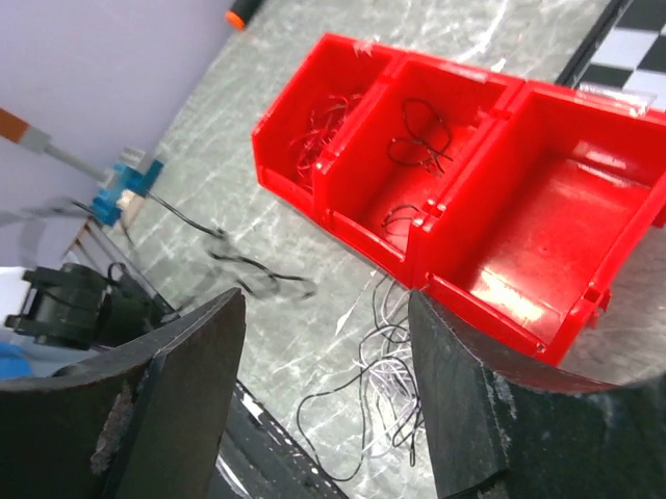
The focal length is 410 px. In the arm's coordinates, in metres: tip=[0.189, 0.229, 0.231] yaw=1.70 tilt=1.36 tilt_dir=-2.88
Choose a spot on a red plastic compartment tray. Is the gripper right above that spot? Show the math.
Red plastic compartment tray: pixel (503, 192)
Going straight down, the gripper lands at: (478, 375)
Error right in the picture ≈ 0.045 m
Error up in the picture ≈ 0.142 m
Picture right, in the arm's axes = (cos(yaw), sin(yaw)) = (cos(1.70), sin(1.70)) = (-0.129, 0.992)
Picture up, in the arm's axes = (-sin(yaw), cos(yaw)) = (-0.992, -0.129)
Move = error right · picture right + error up · picture up = 0.045 · (-0.129, 0.992) + 0.142 · (-0.992, -0.129) = (-0.147, 0.026) m
Goal = tip + move = (0.189, 0.229) + (-0.147, 0.026) = (0.042, 0.255) m
Distance to move = √((-0.147)² + 0.026²) = 0.149 m
Lined up (within 0.02 m)? 0.149 ≥ 0.02, so no
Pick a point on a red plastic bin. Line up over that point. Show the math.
Red plastic bin: pixel (556, 198)
Going straight down, the gripper lands at: (478, 375)
Error right in the picture ≈ 0.082 m
Error up in the picture ≈ 0.137 m
Picture right, in the arm's axes = (cos(yaw), sin(yaw)) = (cos(1.70), sin(1.70)) = (-0.129, 0.992)
Picture up, in the arm's axes = (-sin(yaw), cos(yaw)) = (-0.992, -0.129)
Move = error right · picture right + error up · picture up = 0.082 · (-0.129, 0.992) + 0.137 · (-0.992, -0.129) = (-0.146, 0.064) m
Goal = tip + move = (0.189, 0.229) + (-0.146, 0.064) = (0.043, 0.293) m
Distance to move = √((-0.146)² + 0.064²) = 0.159 m
Lined up to begin with (within 0.02 m)? 0.159 ≥ 0.02, so no
